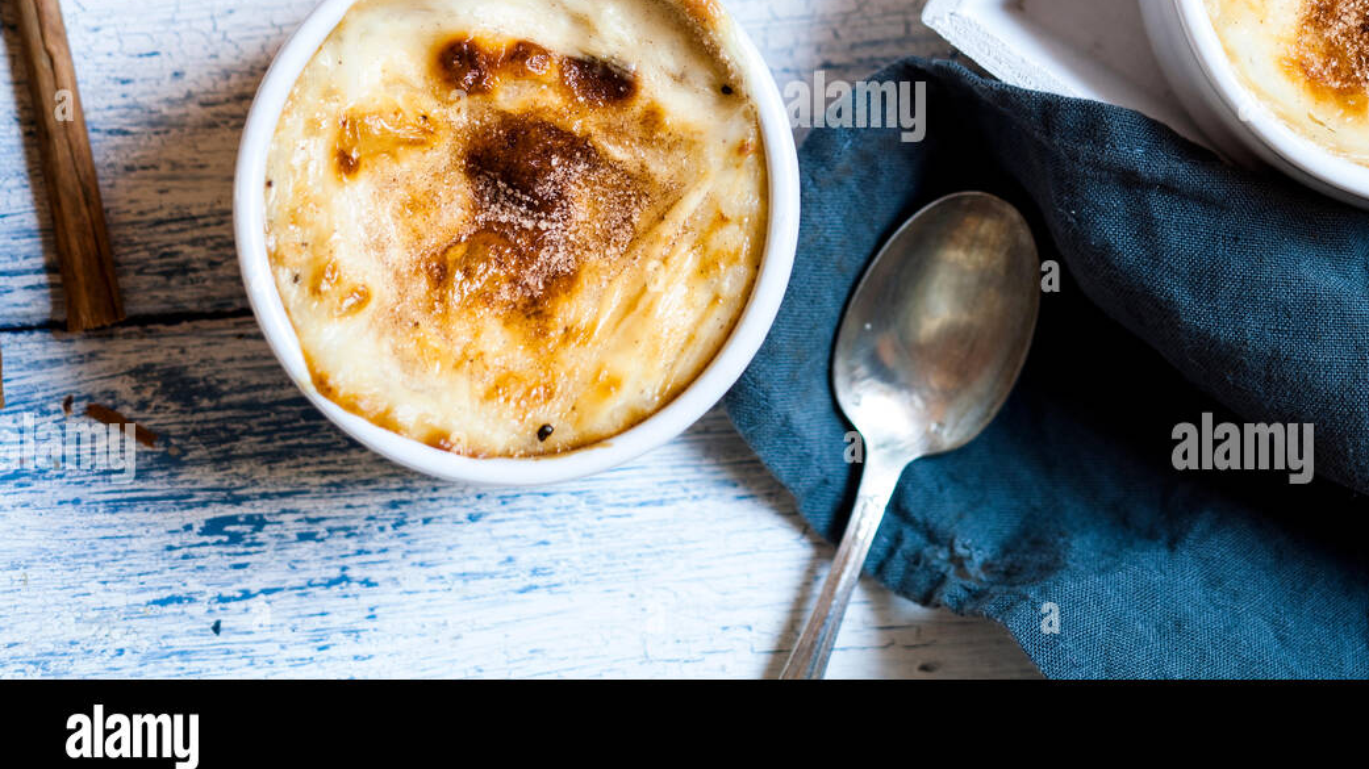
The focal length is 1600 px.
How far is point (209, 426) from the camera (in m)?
0.307
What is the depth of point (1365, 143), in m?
0.276
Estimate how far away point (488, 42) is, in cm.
27.5
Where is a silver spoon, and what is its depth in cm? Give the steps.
Position in the image: (923, 366)
Edge pixels: (797, 677), (992, 195)
Span in the image = sqrt((992 - 797)**2 + (677 - 195)**2) = 520 px
True span ~ 10.0 cm
Depth = focal length * true span / span in the image = 1600 * 10.0 / 520 = 30.8 cm
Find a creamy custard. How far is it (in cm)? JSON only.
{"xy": [517, 199], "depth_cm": 27.9}
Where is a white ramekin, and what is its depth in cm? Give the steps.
Position in the image: (571, 459)
Edge pixels: (243, 136), (762, 335)
Span in the image = sqrt((762 - 243)**2 + (335 - 136)**2) = 556 px
True span ~ 9.2 cm
Depth = focal length * true span / span in the image = 1600 * 9.2 / 556 = 26.5 cm
